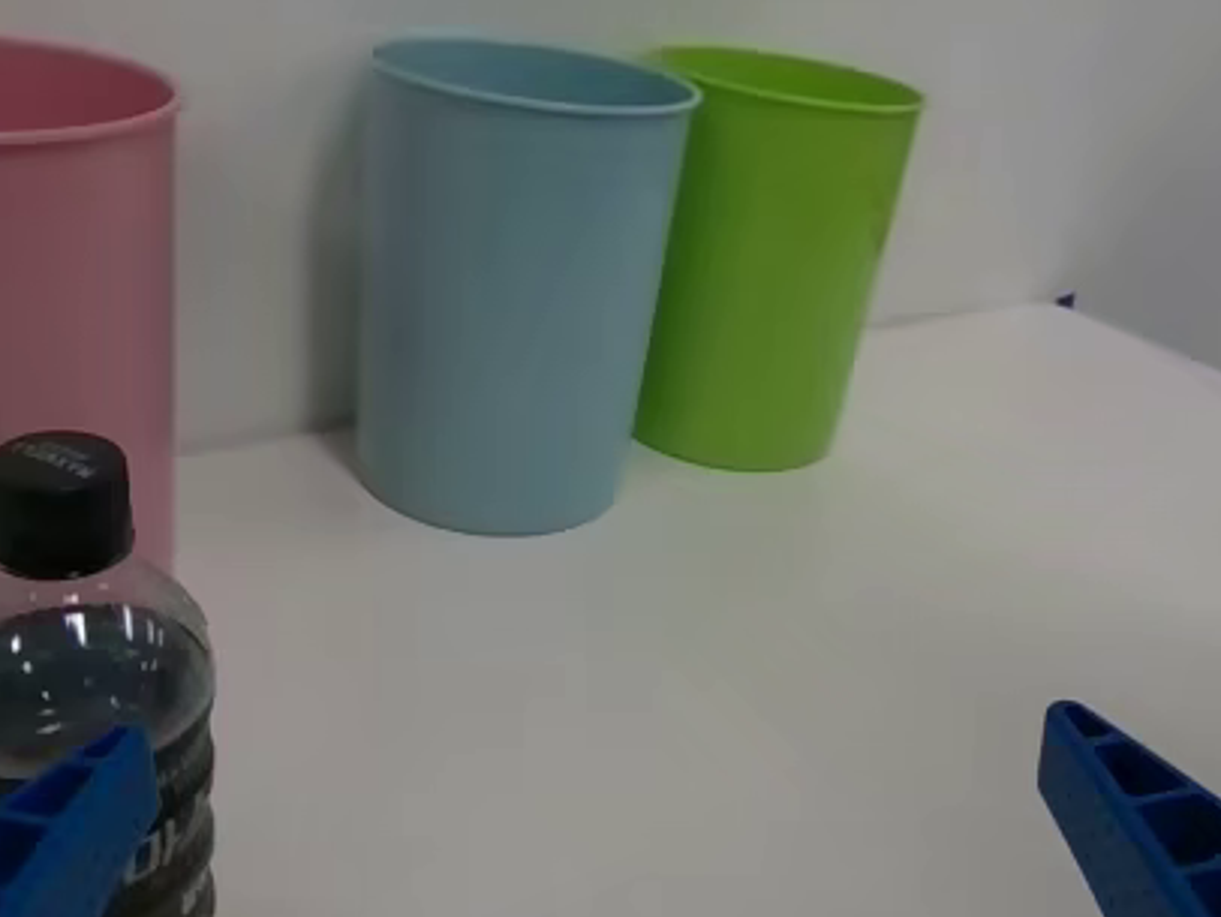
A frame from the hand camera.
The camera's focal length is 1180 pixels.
The span of the light blue bin seen at (509, 239) from edge to edge is 15 centimetres.
Checking the bottle seen at (64, 626) against the light blue bin seen at (509, 239), the one with less depth is the bottle.
